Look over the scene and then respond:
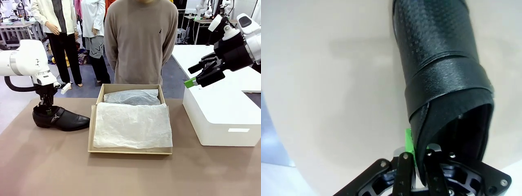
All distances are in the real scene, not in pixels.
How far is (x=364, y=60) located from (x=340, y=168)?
183 millimetres

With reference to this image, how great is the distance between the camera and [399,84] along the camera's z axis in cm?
18.0

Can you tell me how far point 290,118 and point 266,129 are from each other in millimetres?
1613

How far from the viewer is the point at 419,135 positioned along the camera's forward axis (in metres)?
0.10

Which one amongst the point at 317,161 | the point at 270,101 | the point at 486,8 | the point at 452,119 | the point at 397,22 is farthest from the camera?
the point at 317,161

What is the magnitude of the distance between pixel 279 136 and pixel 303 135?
2.15 inches

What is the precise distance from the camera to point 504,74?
186mm

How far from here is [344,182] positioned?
0.789ft

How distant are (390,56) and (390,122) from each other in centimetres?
8.7

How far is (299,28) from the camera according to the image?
142 millimetres

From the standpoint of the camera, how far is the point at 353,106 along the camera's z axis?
0.19 m

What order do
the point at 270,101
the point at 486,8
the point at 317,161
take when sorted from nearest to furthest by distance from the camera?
the point at 486,8
the point at 270,101
the point at 317,161

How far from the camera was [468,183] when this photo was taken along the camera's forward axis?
0.08 metres

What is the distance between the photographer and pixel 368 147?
211 mm

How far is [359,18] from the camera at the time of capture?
14.6 centimetres

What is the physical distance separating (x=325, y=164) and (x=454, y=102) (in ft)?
0.76

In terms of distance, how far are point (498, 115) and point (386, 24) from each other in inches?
9.17

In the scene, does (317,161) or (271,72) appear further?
(317,161)

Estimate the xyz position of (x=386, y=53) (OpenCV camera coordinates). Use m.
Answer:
(-0.006, -0.054, 0.164)

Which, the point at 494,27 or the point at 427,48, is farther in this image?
the point at 494,27

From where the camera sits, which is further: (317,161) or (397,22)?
(317,161)

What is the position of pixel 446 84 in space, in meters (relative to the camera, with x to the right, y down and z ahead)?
(0.034, -0.010, 0.087)

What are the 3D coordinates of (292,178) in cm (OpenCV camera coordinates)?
(-135.8, 106.3, 147.7)
